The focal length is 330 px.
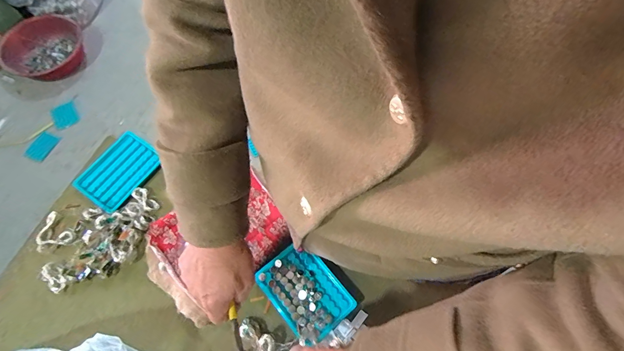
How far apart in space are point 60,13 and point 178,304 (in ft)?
5.695

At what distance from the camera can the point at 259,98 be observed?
9.87 inches

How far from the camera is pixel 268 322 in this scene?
48.5 centimetres

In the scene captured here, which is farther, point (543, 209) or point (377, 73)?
point (377, 73)

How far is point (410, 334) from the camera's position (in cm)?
29.0

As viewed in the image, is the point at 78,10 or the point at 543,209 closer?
the point at 543,209

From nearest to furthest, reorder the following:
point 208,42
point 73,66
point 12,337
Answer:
point 208,42, point 12,337, point 73,66

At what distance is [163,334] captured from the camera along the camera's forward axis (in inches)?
18.78

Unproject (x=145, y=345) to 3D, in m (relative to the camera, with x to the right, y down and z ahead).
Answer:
(-0.237, 0.243, 0.470)

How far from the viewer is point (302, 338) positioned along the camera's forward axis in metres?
0.442

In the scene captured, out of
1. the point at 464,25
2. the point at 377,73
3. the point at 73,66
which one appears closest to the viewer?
the point at 464,25

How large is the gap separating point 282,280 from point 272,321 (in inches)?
2.39

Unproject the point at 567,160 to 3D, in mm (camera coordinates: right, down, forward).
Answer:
(108, -6, 139)

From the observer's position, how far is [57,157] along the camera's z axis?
4.422 ft

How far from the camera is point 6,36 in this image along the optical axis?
1.461 metres

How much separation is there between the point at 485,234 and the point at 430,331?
0.532 ft

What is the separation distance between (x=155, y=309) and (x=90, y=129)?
1.241m

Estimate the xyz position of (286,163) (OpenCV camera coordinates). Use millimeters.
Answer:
(-18, -8, 235)

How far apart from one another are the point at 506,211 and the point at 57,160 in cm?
164.3

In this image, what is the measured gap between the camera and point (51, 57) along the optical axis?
5.022 ft

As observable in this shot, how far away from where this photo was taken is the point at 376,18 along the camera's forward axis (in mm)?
109

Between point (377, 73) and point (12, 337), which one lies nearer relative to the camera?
point (377, 73)

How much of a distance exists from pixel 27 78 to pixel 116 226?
4.697 ft
